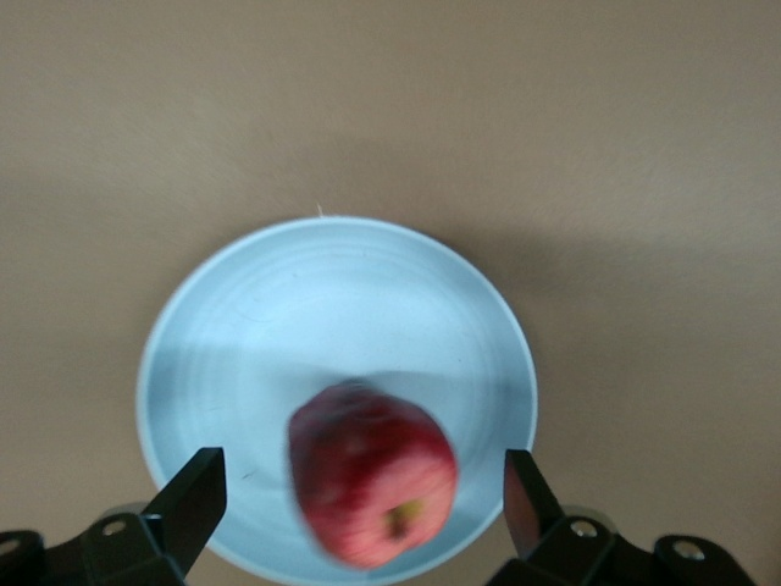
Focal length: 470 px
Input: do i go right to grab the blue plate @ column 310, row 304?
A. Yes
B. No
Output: B
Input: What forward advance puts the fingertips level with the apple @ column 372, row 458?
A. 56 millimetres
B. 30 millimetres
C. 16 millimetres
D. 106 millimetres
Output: B
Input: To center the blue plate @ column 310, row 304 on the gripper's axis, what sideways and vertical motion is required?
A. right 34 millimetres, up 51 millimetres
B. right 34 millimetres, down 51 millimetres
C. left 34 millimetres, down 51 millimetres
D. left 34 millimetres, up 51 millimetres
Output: D
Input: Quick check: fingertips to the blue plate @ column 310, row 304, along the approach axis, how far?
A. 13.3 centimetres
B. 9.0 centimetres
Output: B
